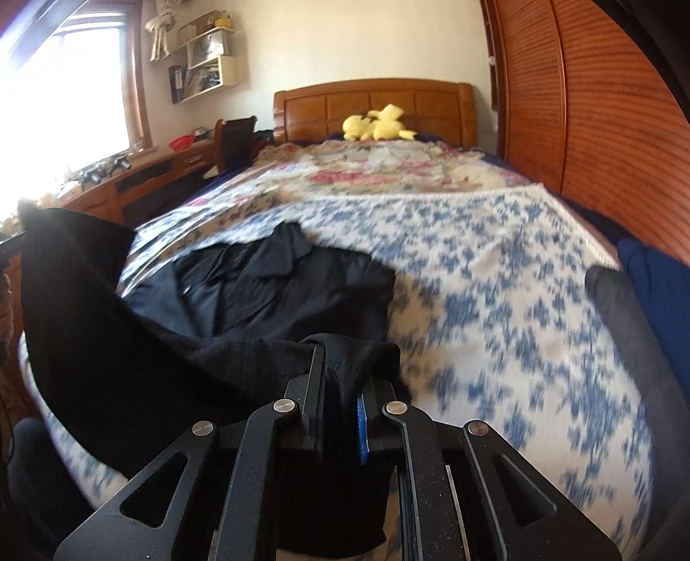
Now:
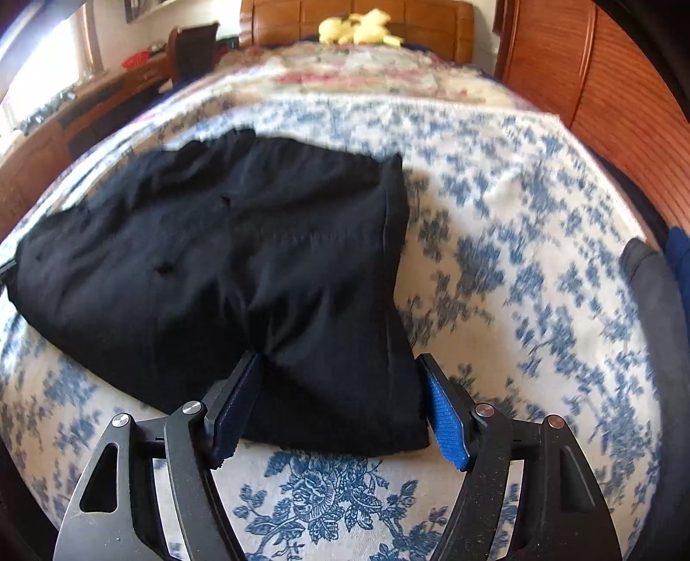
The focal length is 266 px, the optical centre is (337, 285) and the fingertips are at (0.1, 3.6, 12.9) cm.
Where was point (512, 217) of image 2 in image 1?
[490, 275]
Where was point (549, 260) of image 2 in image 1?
[518, 299]
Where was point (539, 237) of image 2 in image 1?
[512, 286]
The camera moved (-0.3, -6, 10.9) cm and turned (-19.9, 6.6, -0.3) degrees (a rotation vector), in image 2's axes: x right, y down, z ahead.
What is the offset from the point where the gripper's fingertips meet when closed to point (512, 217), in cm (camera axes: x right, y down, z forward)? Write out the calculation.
Match in image 1: (490, 275)
Lens distortion: too large to triangulate
Depth: about 23.3 cm
Right of the camera: about 18.8 cm
Down from the camera: about -7.3 cm
From the fingertips = (right, down, depth) - fingertips = (18.8, -7.3, 23.3) - (0.1, 3.6, 12.9) = (18.7, -10.9, 10.4) cm
Between the fingers? no
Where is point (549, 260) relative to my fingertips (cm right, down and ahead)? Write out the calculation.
Match in image 1: (518, 299)
Lens distortion: too large to triangulate
Depth: about 19.9 cm
Right of the camera: about 20.9 cm
Down from the camera: about -2.5 cm
From the fingertips = (right, down, depth) - fingertips = (20.9, -2.5, 19.9) - (0.1, 3.6, 12.9) = (20.8, -6.1, 7.0) cm
Between the fingers? no
